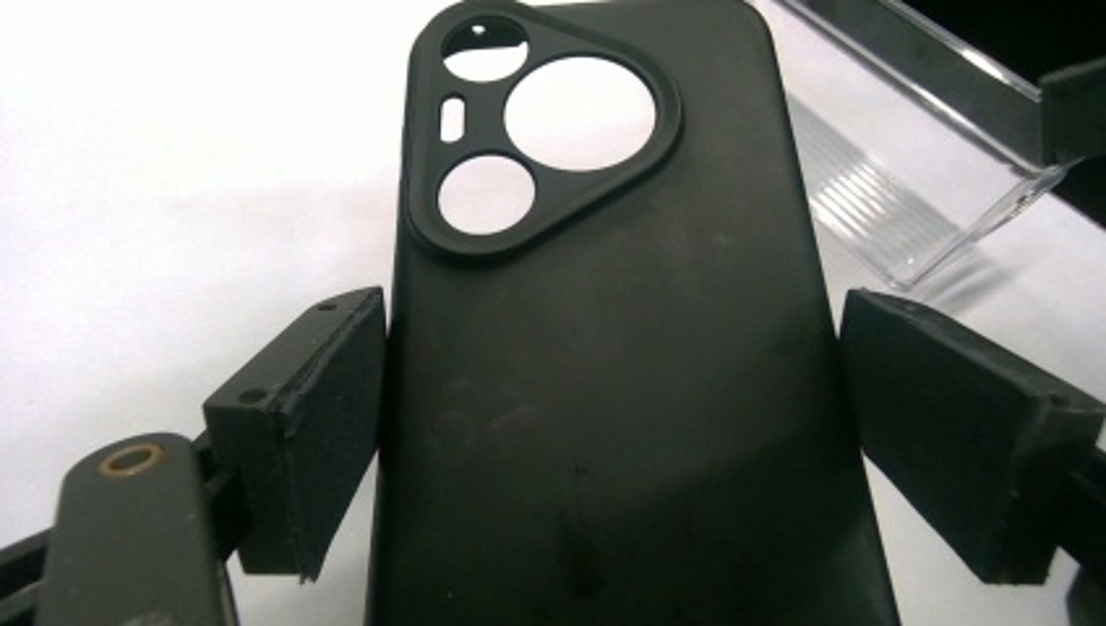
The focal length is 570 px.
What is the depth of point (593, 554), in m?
0.078
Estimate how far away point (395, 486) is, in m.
0.083
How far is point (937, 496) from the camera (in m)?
0.073
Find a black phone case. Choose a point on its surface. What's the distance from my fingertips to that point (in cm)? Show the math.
Where the fingertips would meet: at (603, 323), depth: about 11.2 cm
Black phone case: at (624, 486), depth: about 8.1 cm
Ahead = object depth - fingertip depth = 8.1 - 11.2 = -3.1 cm
Right of the fingertips: about 0.0 cm
Down from the fingertips: about 2.3 cm
Straight-line distance = sqrt(ahead^2 + right^2 + down^2) = sqrt((-3.1)^2 + 0.0^2 + 2.3^2) = 3.9 cm
